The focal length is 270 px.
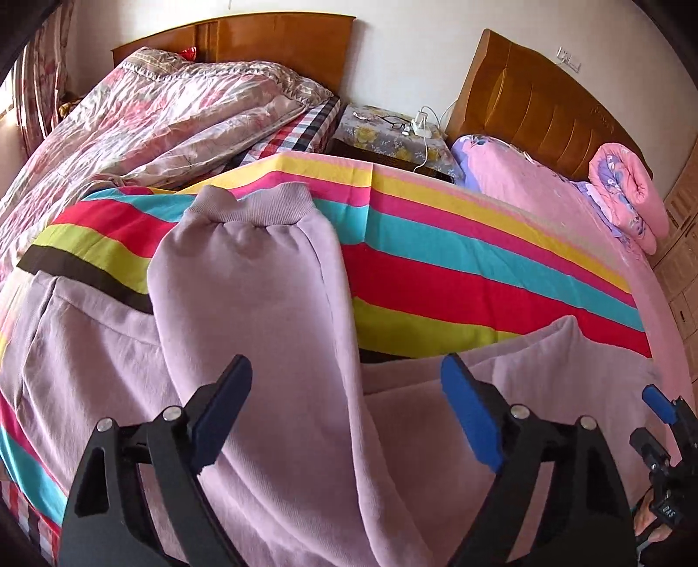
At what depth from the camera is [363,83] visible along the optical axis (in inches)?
43.15

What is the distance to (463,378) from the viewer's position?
0.301ft

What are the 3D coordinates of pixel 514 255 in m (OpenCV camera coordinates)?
(0.229, -0.043, 0.318)

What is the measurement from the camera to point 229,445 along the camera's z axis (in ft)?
0.409

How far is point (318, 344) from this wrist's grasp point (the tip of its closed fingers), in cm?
5.8

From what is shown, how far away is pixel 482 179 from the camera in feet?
2.945

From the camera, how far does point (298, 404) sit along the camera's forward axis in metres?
0.156

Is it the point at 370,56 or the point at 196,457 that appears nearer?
the point at 196,457

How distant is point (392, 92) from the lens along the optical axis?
44.04 inches

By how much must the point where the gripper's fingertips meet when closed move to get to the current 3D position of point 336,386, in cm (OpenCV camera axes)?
(-0.7, 2.9, 3.6)

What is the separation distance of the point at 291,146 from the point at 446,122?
970 mm

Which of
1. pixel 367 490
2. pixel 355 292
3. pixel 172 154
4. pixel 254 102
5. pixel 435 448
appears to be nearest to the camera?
pixel 367 490

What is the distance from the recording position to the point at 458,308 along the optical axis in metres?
0.247

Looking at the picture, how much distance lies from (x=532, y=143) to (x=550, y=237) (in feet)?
3.676

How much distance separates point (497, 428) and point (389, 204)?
29.4cm

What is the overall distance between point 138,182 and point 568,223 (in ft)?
4.267

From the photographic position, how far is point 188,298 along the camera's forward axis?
172 millimetres

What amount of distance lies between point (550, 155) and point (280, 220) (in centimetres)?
157.9

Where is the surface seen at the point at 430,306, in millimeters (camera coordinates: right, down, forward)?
(77, 18, 242)

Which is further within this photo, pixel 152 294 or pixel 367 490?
pixel 152 294

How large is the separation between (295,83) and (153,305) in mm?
1225

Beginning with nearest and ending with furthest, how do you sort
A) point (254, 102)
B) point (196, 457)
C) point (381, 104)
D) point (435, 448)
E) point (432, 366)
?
point (196, 457) → point (435, 448) → point (432, 366) → point (254, 102) → point (381, 104)

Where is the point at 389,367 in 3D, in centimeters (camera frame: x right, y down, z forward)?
(3.1, 6.0, 19.3)

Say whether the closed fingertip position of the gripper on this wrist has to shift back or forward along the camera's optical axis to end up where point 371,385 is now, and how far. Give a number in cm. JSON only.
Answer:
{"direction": "forward", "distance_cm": 5.1}

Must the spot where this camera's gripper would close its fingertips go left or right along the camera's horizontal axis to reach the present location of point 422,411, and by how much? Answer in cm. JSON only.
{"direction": "right", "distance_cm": 5.3}

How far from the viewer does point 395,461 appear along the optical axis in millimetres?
151
